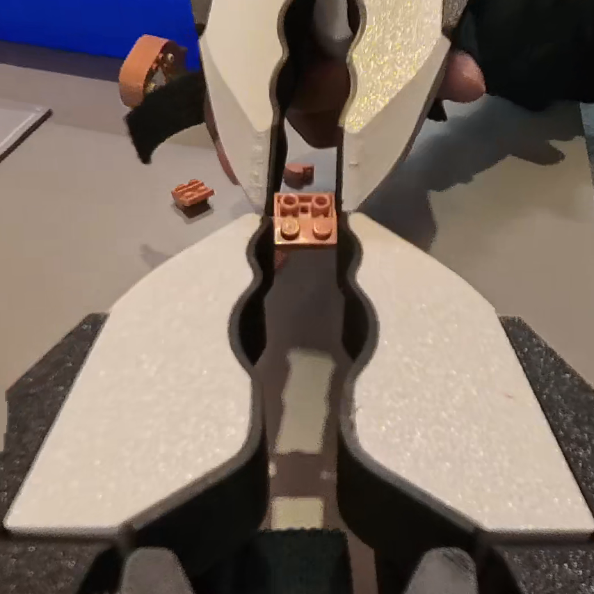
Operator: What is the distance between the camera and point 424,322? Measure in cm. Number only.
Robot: 9
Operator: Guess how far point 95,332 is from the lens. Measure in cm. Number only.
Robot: 9
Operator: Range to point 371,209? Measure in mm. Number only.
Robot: 296
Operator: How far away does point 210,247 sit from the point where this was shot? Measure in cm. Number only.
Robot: 11
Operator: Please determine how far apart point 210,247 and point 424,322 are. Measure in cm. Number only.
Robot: 5
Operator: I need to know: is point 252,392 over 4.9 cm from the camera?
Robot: yes
